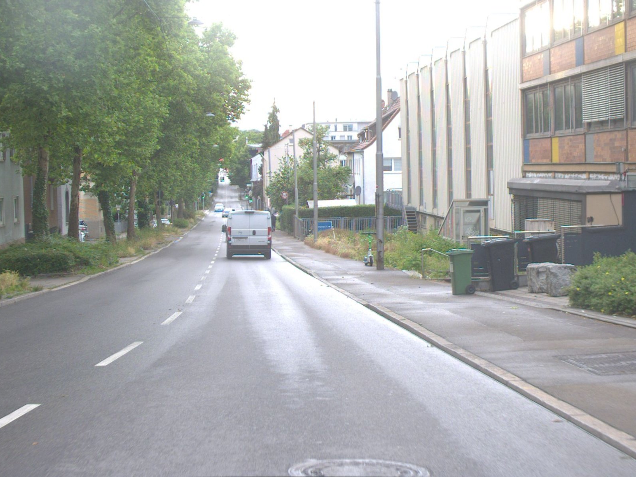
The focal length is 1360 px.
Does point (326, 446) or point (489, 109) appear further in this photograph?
point (489, 109)

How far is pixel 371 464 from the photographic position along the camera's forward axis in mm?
8425

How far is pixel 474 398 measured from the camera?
11430 millimetres

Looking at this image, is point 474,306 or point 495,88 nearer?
point 474,306

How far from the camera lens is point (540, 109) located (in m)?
56.1

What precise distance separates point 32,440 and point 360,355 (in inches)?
256

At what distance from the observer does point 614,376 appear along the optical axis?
12462mm

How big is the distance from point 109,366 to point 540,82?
42.7 m

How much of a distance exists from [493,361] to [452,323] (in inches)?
201

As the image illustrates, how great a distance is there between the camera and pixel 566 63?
166ft

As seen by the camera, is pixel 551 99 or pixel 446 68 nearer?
pixel 551 99

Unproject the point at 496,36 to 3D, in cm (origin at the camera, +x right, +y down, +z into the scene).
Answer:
(844, -948, 6457)

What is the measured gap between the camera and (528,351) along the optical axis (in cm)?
1476

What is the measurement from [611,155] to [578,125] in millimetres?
4858

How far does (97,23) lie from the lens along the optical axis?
3763cm

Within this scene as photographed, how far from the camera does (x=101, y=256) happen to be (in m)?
43.7

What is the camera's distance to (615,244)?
73.5 ft

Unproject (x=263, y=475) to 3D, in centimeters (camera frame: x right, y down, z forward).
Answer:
(-32, 138, 801)

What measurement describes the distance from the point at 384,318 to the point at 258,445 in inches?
499

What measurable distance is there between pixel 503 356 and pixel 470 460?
609 centimetres

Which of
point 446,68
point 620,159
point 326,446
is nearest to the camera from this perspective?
point 326,446

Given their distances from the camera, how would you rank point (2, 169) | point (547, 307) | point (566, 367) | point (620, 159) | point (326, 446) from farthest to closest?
point (2, 169)
point (620, 159)
point (547, 307)
point (566, 367)
point (326, 446)

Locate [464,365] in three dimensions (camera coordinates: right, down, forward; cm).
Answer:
(155, 133, 1437)
